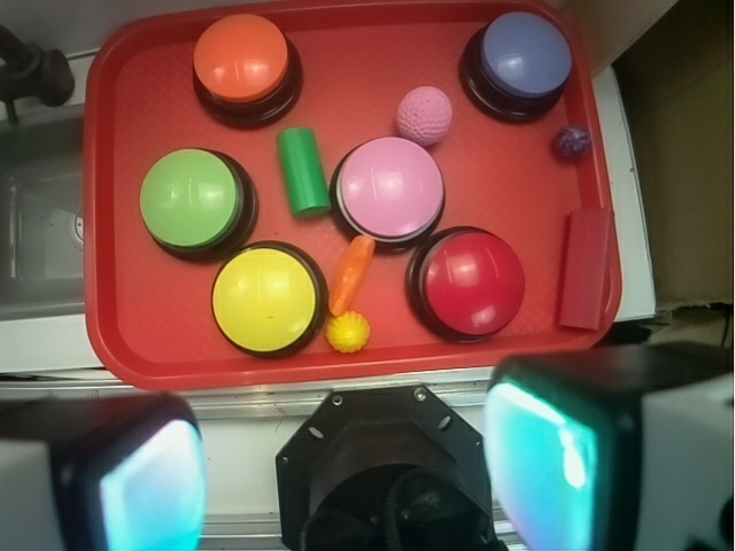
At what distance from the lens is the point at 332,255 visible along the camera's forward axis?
11.38 inches

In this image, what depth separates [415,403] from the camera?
260mm

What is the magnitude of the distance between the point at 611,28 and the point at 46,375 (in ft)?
1.638

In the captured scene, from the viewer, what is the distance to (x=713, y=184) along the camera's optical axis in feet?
0.821

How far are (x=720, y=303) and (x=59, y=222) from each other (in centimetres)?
52.5

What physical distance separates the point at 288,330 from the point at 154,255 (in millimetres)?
125

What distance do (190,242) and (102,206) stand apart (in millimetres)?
87

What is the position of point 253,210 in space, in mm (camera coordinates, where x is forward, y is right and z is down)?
(280, -71, -52)

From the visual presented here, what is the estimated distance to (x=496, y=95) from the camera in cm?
28.0

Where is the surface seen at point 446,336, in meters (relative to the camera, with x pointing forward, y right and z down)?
(0.278, 0.071, 0.041)

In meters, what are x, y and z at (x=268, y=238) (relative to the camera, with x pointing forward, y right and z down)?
(0.289, -0.062, -0.033)

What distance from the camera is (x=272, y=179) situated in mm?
293

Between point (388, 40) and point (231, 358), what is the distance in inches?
11.17

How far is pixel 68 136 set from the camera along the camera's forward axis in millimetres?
295

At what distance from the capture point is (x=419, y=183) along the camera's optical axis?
26.1 centimetres

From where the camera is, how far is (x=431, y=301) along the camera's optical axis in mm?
262

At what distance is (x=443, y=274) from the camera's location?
10.22 inches

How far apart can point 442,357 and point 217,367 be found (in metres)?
0.164
